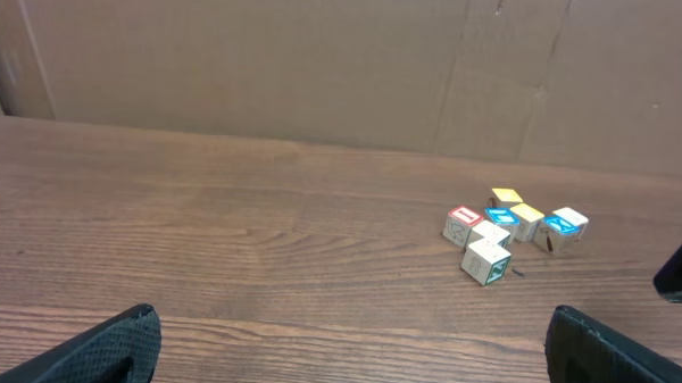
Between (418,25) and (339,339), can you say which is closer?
(339,339)

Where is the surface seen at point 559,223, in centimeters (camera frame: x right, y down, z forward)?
(24.7, 3.6, 40.8)

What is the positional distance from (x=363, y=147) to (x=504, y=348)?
1.322 feet

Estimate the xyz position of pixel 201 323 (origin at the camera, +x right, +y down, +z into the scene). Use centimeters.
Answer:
(-11.0, 10.4, 29.1)

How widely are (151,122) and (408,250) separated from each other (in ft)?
1.63

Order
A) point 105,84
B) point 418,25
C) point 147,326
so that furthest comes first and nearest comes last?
point 105,84, point 418,25, point 147,326

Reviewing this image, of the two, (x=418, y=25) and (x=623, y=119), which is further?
(x=623, y=119)

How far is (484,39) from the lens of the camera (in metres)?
0.54

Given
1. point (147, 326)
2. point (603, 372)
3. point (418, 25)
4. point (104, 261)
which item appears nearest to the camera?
point (603, 372)

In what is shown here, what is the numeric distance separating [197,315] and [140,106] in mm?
461

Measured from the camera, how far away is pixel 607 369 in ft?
0.22

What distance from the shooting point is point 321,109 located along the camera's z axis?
605mm

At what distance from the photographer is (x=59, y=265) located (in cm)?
33.3

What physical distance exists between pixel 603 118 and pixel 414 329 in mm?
525

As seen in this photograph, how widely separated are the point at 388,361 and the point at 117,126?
576mm

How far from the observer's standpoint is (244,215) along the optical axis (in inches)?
16.66

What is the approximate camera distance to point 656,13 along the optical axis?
1.698 ft

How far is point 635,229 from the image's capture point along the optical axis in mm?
471

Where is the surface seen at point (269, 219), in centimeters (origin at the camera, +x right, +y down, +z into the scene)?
(-8.0, 3.2, 42.0)

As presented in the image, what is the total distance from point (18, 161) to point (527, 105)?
0.74 meters

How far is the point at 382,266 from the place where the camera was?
1.207 ft

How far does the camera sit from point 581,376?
73 mm

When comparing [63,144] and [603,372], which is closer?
[603,372]
